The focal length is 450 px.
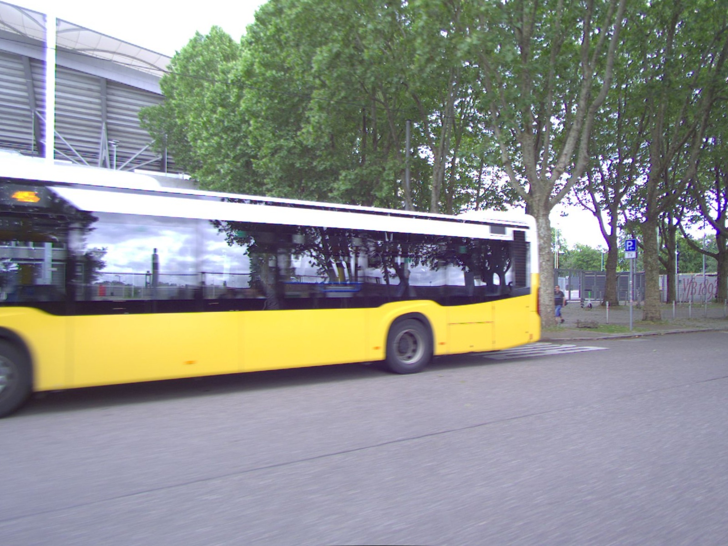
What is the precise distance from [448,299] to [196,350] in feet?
14.7

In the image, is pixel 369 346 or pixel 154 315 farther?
pixel 369 346

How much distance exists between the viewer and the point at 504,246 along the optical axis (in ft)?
30.4

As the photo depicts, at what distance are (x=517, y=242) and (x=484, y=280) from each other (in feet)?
3.46

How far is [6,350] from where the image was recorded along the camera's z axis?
215 inches

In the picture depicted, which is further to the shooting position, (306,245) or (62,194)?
(306,245)

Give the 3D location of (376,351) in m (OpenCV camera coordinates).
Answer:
(0.22, 1.28, 7.64)

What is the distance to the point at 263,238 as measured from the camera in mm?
9041

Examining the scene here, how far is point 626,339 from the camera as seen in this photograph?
12.6 m

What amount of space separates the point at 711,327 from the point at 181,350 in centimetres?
1878

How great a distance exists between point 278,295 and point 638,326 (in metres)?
14.6

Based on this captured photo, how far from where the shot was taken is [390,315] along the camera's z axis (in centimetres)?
780

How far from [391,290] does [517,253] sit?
3267 mm

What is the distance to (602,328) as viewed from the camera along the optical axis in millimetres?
15135

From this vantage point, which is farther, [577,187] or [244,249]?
[577,187]

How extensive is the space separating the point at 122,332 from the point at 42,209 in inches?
67.1

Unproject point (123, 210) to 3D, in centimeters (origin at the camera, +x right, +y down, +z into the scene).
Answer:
(-317, -79, 606)

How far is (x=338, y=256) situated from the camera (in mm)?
8319

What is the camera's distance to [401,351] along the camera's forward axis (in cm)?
822

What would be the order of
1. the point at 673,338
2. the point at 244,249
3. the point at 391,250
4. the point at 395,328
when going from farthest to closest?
the point at 673,338 → the point at 391,250 → the point at 244,249 → the point at 395,328

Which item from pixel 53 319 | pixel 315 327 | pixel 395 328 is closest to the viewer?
pixel 53 319

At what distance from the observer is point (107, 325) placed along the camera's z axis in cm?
589

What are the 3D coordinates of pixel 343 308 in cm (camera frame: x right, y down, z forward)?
(-33, 57, 740)
